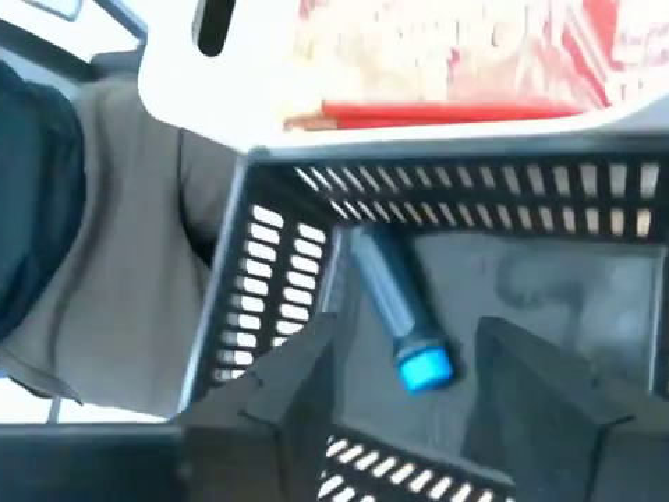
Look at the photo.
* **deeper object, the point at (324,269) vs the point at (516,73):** the point at (324,269)
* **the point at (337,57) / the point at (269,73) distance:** 4 cm
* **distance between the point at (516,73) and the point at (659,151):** 5 cm
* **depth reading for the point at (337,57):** 18 cm
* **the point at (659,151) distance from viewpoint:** 10 cm
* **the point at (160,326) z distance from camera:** 56 cm
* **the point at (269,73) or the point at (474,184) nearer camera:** the point at (474,184)
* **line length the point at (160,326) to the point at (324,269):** 43 cm
